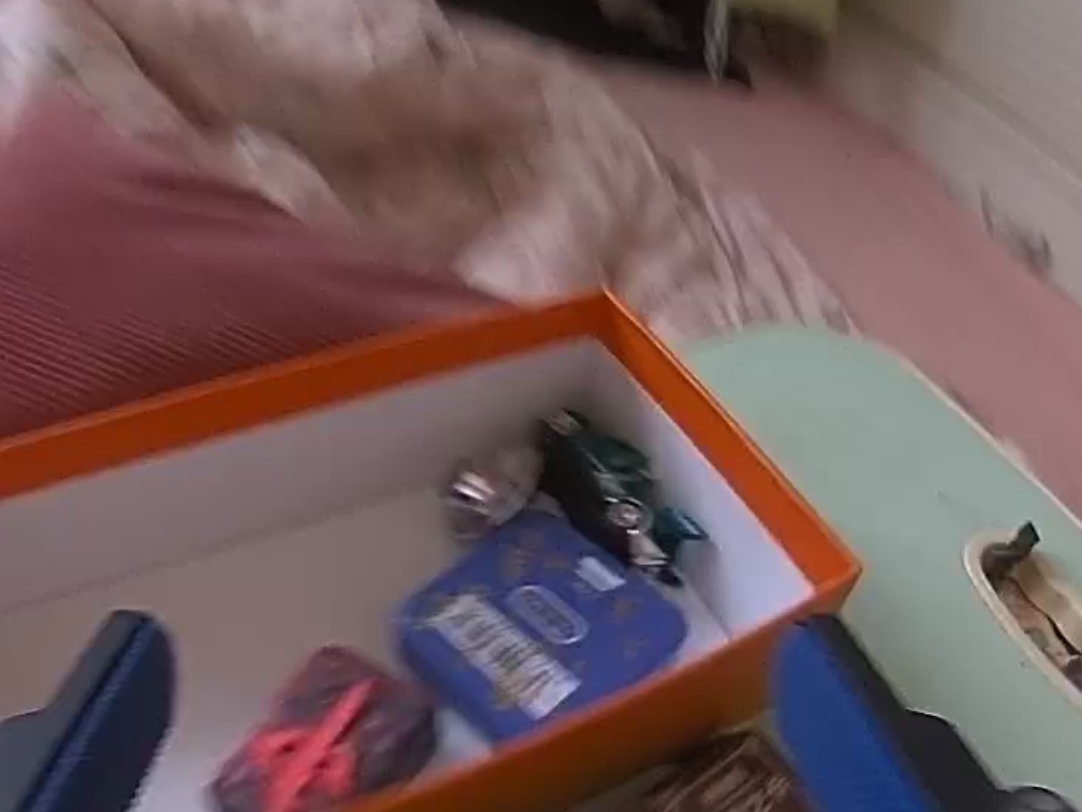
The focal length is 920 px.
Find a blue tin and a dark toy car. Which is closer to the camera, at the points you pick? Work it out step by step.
Blue tin: at (541, 645), depth ≈ 23.9 cm
Dark toy car: at (623, 489), depth ≈ 26.4 cm
Compare the depths: 23.9 < 26.4
Closer to the camera: blue tin
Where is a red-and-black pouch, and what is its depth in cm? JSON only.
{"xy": [326, 749], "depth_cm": 21.5}
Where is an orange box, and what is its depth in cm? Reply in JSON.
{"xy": [786, 497], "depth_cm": 22.6}
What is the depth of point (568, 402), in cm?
29.0
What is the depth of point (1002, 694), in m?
0.243
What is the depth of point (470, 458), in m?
0.287
